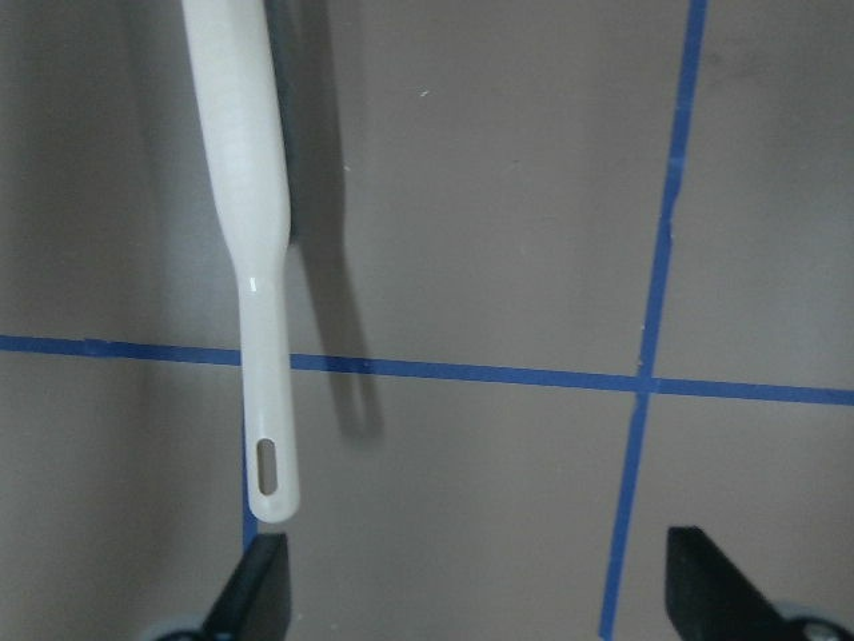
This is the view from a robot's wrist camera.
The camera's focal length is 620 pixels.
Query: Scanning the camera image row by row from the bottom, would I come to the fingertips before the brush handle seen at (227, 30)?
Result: Yes.
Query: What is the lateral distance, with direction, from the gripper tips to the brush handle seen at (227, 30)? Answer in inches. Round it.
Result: Best guess: 4 in left.
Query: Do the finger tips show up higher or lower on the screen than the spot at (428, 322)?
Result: In the photo, the finger tips appear lower than the spot at (428, 322).
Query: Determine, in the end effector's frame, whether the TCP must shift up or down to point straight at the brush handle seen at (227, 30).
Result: Move up.
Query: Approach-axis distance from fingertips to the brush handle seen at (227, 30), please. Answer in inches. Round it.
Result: 6 in ahead.
